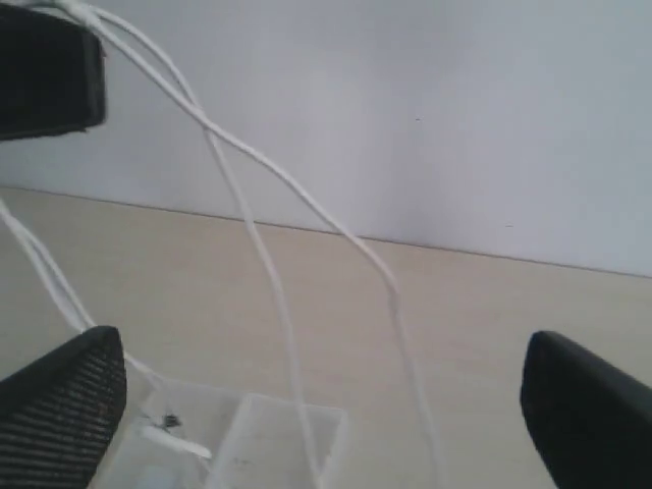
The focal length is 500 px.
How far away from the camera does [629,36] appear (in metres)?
0.386

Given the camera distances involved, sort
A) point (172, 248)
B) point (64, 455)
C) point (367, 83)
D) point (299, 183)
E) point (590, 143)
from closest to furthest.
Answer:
point (64, 455) < point (590, 143) < point (367, 83) < point (299, 183) < point (172, 248)

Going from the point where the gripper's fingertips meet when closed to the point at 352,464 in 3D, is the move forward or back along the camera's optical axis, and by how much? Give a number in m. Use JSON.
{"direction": "forward", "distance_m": 0.287}

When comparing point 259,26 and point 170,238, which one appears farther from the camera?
point 170,238

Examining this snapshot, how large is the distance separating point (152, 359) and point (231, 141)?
0.860ft

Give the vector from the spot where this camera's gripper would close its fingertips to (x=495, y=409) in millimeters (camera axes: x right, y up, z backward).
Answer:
(144, -123, -304)

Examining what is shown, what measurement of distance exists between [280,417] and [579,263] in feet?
1.131

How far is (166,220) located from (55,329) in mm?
209

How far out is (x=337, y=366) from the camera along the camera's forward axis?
1.585ft

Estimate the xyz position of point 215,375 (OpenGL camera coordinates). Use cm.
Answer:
(-10.7, -14.9, -49.7)

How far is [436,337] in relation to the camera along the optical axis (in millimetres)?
492

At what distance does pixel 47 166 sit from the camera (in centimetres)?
80.4

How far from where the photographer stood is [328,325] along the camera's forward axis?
525 mm

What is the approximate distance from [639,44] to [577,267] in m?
0.239

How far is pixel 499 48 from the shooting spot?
0.428m

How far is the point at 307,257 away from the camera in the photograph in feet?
2.024

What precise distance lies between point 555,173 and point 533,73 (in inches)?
4.05

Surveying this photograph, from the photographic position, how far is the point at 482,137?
484 millimetres

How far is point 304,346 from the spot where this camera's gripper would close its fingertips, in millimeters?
399

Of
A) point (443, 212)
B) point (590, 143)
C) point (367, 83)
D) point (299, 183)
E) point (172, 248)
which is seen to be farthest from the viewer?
point (172, 248)

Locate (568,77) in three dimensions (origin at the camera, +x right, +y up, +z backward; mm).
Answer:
(204, 122, -422)

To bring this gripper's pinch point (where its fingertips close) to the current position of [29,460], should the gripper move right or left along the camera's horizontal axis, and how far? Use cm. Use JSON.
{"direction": "left", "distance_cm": 4.8}

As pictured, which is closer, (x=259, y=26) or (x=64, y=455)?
(x=64, y=455)

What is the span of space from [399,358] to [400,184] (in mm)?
189

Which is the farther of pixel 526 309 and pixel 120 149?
pixel 120 149

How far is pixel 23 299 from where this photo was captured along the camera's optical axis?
63.8 centimetres

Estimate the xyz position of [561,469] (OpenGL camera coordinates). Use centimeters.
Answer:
(4.9, -5.0, -10.4)
